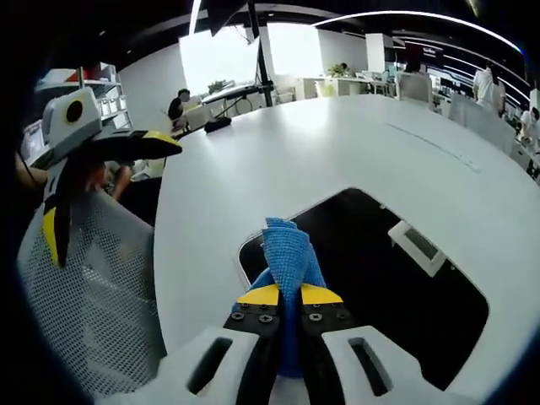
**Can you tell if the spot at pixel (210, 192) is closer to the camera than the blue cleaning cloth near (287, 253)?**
nope

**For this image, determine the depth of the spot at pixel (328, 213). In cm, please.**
roughly 18.0 centimeters

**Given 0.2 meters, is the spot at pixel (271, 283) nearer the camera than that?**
yep

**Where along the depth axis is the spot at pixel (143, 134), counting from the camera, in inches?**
roughly 5.3 inches

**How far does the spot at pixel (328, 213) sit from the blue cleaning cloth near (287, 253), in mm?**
roughly 90 millimeters

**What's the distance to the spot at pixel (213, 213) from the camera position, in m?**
roughly 0.214 meters

